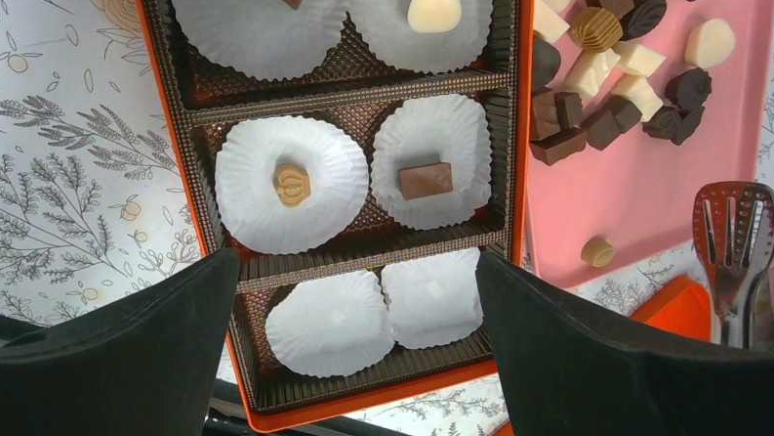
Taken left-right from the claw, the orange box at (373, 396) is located 0.3 inches to the right.
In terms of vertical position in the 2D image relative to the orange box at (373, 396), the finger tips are further up.
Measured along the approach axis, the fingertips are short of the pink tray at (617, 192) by 6.1 inches.
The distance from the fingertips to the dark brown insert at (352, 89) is 4.6 inches.
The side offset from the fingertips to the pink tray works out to 8.5 inches to the right.
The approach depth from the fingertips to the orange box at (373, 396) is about 0.3 inches.
